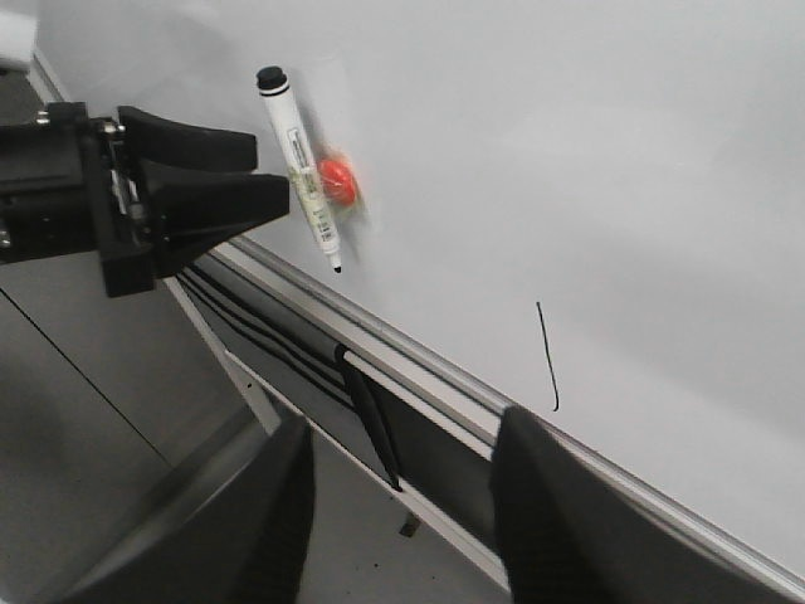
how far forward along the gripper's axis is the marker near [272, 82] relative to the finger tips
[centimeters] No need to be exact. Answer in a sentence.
The along-axis distance from the fingertips to the marker near [272, 82] works out to 22 centimeters.
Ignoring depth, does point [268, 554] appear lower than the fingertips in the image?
Yes.
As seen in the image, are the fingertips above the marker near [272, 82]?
No.
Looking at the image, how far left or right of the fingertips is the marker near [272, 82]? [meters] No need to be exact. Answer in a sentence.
The horizontal offset in the image from the tool tip to the marker near [272, 82] is 0.06 meters left.
